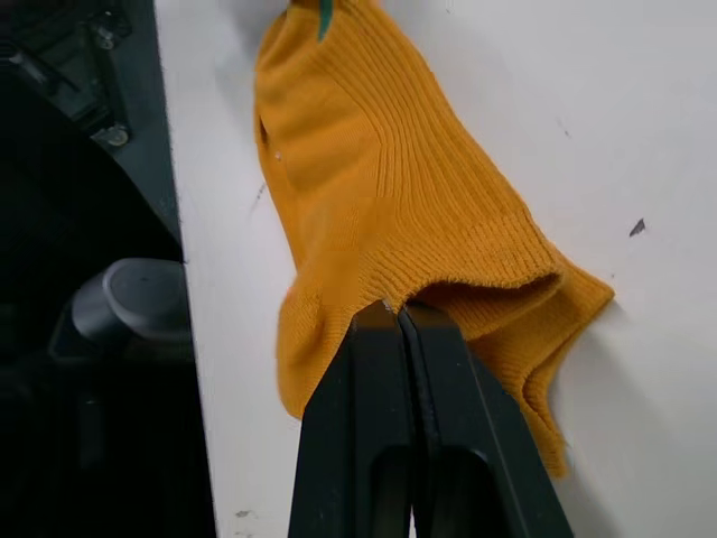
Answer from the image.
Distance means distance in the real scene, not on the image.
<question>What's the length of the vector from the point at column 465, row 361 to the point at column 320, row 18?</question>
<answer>A straight line from the point at column 465, row 361 to the point at column 320, row 18 would be 181 millimetres long.</answer>
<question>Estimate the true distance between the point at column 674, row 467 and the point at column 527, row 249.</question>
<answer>The 3D distance between the point at column 674, row 467 and the point at column 527, row 249 comes to 68 millimetres.</answer>
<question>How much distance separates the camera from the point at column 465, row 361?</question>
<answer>Along the camera's viewing axis, the point at column 465, row 361 is 70 millimetres out.</answer>
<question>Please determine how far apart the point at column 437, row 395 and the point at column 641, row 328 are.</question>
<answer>Between the point at column 437, row 395 and the point at column 641, row 328, the distance is 90 millimetres.</answer>
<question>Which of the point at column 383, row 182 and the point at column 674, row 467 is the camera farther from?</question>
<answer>Depth comparison of the point at column 383, row 182 and the point at column 674, row 467: the farther is the point at column 383, row 182.</answer>
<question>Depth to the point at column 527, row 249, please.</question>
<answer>Looking through the camera, the point at column 527, row 249 is about 100 millimetres away.</answer>
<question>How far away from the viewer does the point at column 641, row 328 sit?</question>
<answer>The distance from the camera to the point at column 641, row 328 is 122 millimetres.</answer>
